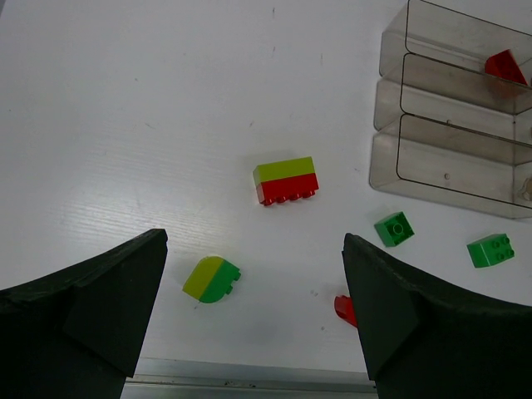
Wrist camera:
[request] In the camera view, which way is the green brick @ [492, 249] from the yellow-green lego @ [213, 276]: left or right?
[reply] Right.
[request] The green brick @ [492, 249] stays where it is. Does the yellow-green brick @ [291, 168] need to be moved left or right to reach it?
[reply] Right.
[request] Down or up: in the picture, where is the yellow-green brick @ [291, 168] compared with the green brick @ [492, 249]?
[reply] Up.
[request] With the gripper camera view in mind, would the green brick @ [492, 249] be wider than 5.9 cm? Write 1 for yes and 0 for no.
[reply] 0
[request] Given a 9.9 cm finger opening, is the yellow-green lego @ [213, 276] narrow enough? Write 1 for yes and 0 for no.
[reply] 1
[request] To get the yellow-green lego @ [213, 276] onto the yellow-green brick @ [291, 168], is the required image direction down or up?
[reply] Up.
